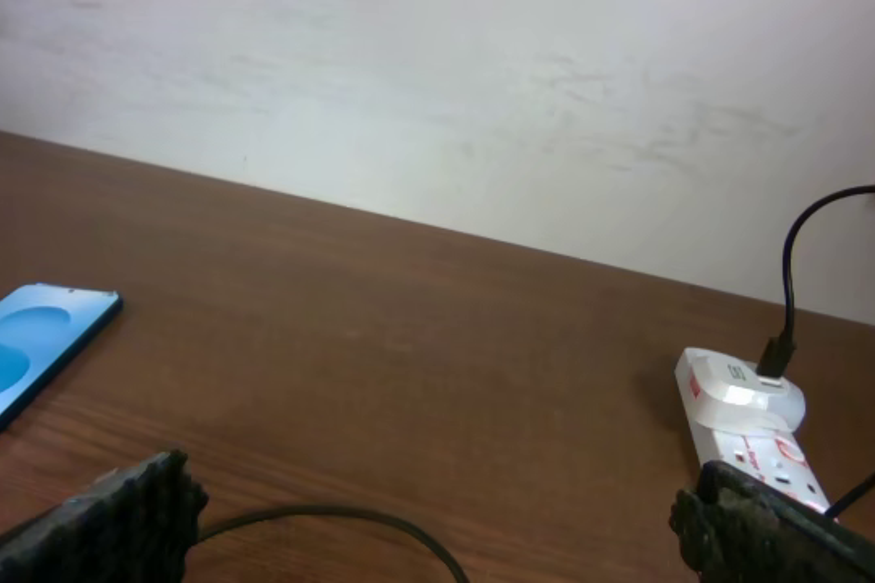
At what distance from the camera does the phone appear? Measure in millimeters. Format: JSON
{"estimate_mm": 335}
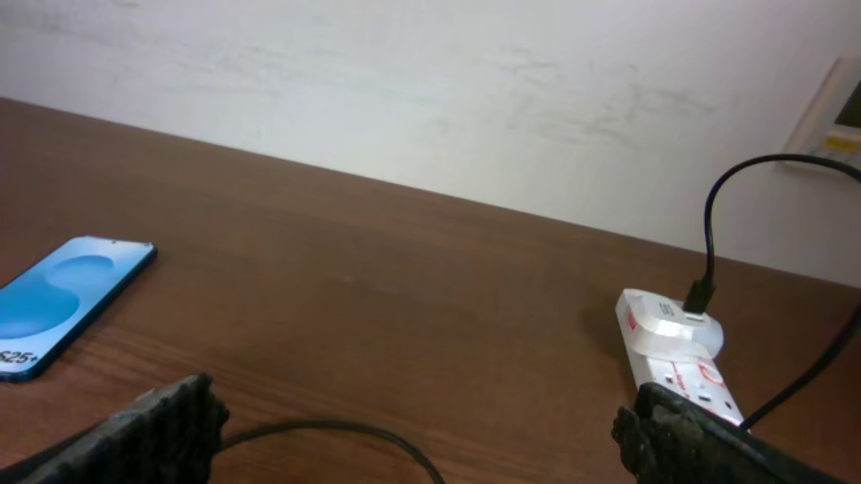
At what distance from the camera does the phone appear? Measure in millimeters. Format: JSON
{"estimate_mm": 325}
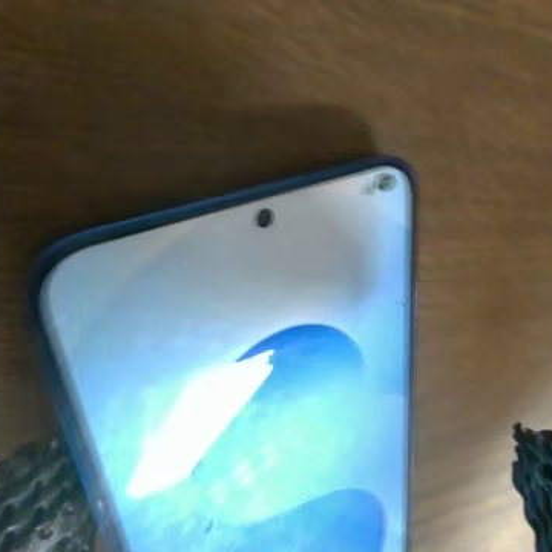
At what distance from the camera does the phone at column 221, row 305 appear? Measure in millimeters. Format: JSON
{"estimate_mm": 85}
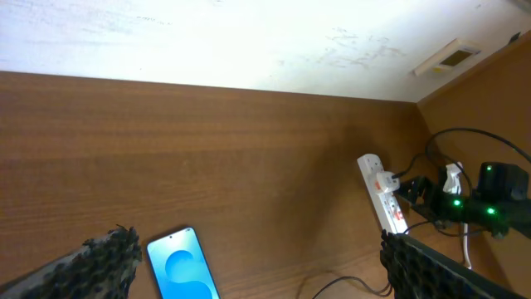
At what distance from the camera does the phone appear? Measure in millimeters. Format: JSON
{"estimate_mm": 393}
